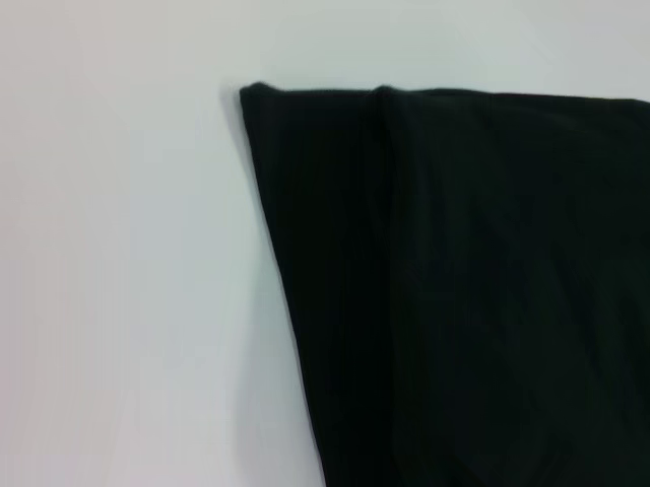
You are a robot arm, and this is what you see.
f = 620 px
depth of pixel (264, 456)
1) 21.4 centimetres
2) 9.8 centimetres
=> 1) 21.4 centimetres
how far away is pixel (224, 123) from the camera in this shot
1) 26.0 centimetres
2) 7.3 centimetres
3) 13.8 centimetres
4) 3.9 centimetres
=> 1) 26.0 centimetres
how far away is pixel (287, 52) from the camera in this shot
1) 8.8 centimetres
2) 16.0 centimetres
3) 4.9 centimetres
4) 29.0 centimetres
=> 4) 29.0 centimetres
Distance from pixel (241, 328) to pixel (224, 123)?
1) 8.9 centimetres
2) 17.5 centimetres
=> 1) 8.9 centimetres
ok so pixel (31, 318) and pixel (337, 93), which one is further away from the camera in this shot
1) pixel (31, 318)
2) pixel (337, 93)
=> 2) pixel (337, 93)
How far does pixel (212, 306) sit from pixel (31, 318)?
1) 5.9 centimetres
2) 3.6 centimetres
3) 9.8 centimetres
=> 1) 5.9 centimetres
Could you estimate how far pixel (241, 328) is from the camera?
1) 22.9 centimetres
2) 11.9 centimetres
=> 1) 22.9 centimetres
the depth at pixel (212, 306)?
1) 22.7 centimetres
2) 11.4 centimetres
=> 1) 22.7 centimetres
